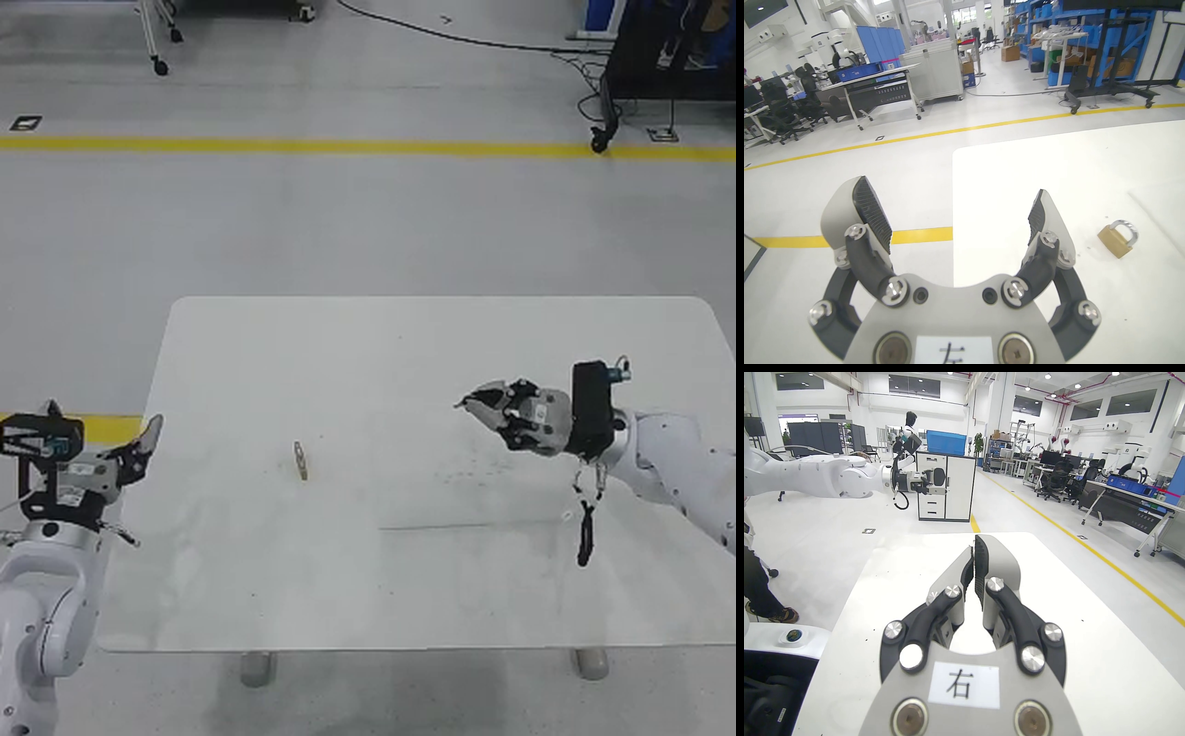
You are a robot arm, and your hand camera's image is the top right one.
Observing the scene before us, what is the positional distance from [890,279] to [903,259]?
45.99 inches

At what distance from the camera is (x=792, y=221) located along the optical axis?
61.80 inches

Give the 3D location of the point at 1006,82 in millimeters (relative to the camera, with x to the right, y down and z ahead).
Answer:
(1065, -2199, 3553)

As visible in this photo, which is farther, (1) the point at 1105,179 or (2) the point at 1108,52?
(2) the point at 1108,52

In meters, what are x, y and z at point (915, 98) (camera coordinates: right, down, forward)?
(-0.774, -1.493, 2.907)

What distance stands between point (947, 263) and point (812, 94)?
454.5cm

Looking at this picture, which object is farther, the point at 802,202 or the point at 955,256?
the point at 802,202

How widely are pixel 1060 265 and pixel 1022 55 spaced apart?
7321 mm

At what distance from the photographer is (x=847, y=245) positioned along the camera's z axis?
2.92 inches

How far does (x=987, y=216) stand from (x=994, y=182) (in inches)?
3.75

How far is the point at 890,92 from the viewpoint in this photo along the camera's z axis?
2761mm

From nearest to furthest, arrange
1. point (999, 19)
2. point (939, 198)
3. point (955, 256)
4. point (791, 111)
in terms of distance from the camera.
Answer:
point (955, 256)
point (939, 198)
point (791, 111)
point (999, 19)

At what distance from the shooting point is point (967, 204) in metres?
0.367

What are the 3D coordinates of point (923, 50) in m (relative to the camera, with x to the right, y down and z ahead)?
(-0.605, -2.244, 2.719)

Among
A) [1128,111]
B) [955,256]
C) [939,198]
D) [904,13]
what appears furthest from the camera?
[904,13]

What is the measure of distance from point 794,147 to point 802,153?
0.565m

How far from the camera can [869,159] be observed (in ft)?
7.046

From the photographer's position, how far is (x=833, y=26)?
363.5cm

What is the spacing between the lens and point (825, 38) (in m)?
2.965

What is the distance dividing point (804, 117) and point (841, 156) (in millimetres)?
2676

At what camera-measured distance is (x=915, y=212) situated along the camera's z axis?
1.360m

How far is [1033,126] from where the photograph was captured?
2.025m

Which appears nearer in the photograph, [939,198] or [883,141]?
[939,198]
